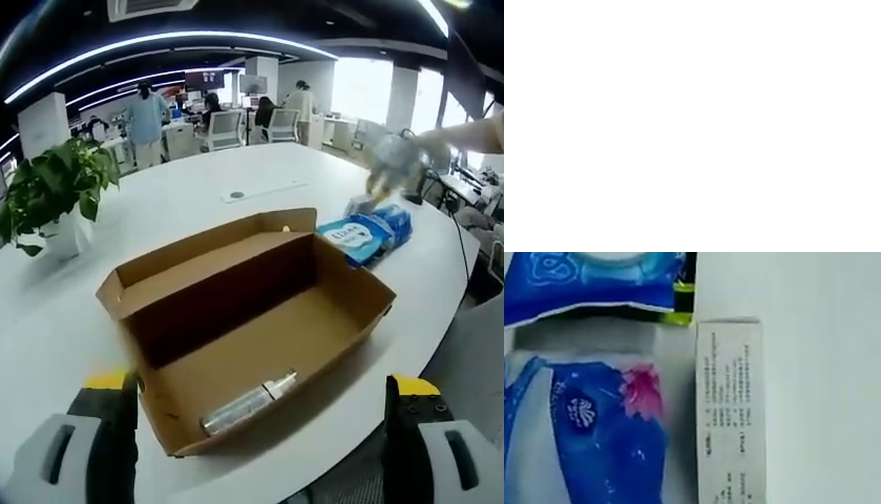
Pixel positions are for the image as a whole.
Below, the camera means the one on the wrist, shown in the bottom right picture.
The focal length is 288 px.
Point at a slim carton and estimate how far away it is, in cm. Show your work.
Location: (732, 453)
Endpoints: (697, 456), (765, 456)
Size in pixels = 765 − 697 = 68 px
True size ≈ 2.7 cm
Distance = focal length × true size / size in pixels = 288 × 2.7 / 68 = 11.4 cm
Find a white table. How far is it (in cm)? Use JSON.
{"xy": [867, 350], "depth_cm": 20.5}
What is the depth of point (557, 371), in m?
0.105
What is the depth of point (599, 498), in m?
0.104
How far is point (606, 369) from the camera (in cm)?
11.9
